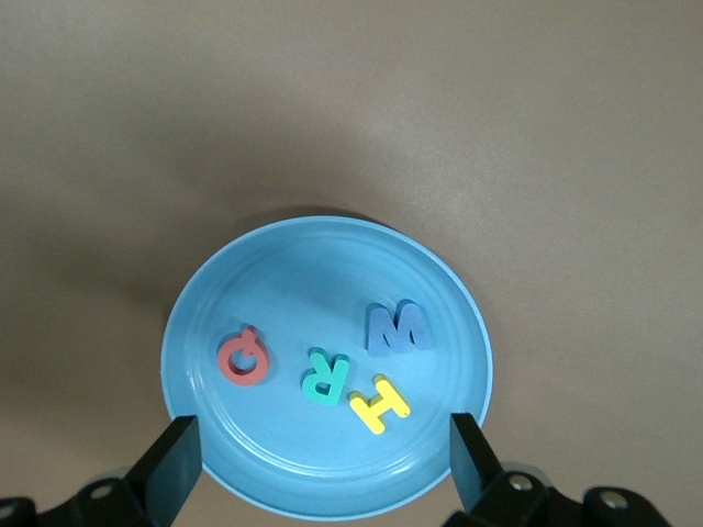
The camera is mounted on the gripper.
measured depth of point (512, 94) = 23.7 cm.
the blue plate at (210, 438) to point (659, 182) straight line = 31.4 cm.
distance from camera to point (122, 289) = 26.3 cm.
